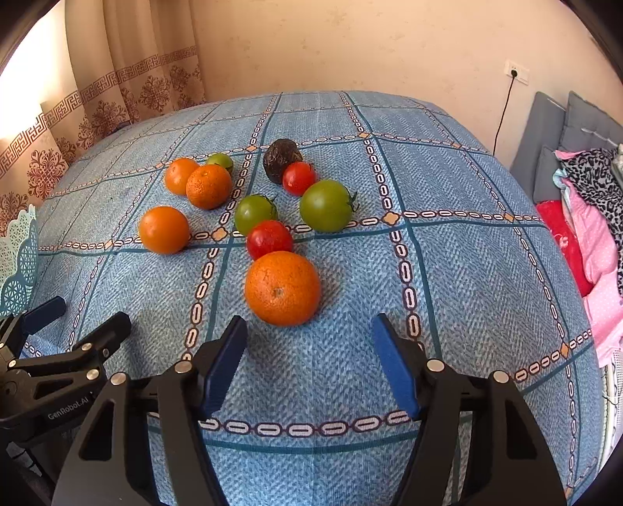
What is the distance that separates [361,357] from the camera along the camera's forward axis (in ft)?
0.370

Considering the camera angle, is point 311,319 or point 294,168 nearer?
point 311,319

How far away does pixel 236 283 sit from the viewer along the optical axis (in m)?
0.144

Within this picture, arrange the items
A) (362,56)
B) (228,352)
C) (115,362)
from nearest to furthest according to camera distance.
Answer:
(228,352) → (115,362) → (362,56)

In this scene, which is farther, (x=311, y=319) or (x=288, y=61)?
(x=288, y=61)

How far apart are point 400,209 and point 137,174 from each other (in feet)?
1.035

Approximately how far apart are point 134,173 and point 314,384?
32.7cm

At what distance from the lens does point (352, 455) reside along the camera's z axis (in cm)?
8.1

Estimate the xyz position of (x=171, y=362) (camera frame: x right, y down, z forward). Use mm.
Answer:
(-80, 62, 112)

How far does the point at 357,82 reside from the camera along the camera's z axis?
33.15 inches

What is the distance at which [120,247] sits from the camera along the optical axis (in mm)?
170

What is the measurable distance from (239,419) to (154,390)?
0.171ft

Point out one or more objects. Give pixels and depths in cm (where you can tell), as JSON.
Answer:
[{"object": "blue checked tablecloth", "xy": [467, 273], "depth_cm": 13.1}, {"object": "big orange", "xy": [283, 288], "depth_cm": 10.9}, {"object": "red tomato", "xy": [270, 238], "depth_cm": 13.7}, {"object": "dark avocado", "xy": [281, 158], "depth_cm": 18.1}, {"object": "wall socket", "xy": [516, 72]}]

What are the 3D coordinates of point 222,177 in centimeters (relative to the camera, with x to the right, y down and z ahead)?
(-7.0, -6.3, 17.7)

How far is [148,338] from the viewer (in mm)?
121

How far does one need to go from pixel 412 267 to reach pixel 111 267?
0.234 meters

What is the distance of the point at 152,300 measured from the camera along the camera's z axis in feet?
0.455

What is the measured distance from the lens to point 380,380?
4.10 inches
